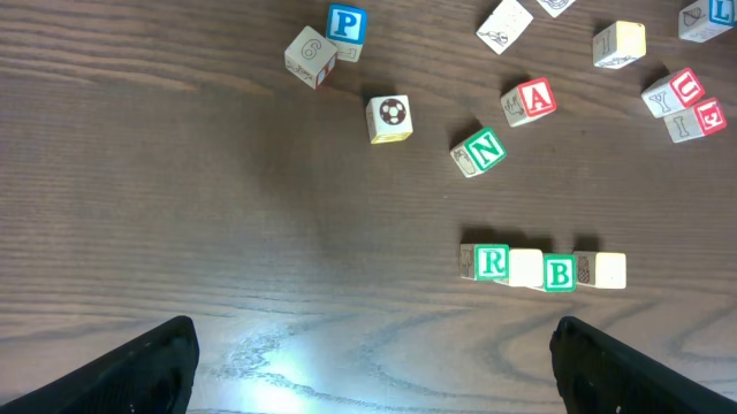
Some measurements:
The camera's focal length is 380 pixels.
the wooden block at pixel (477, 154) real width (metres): 0.04
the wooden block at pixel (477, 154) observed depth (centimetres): 30
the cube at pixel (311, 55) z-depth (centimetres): 29
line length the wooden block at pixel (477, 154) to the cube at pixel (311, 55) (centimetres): 15
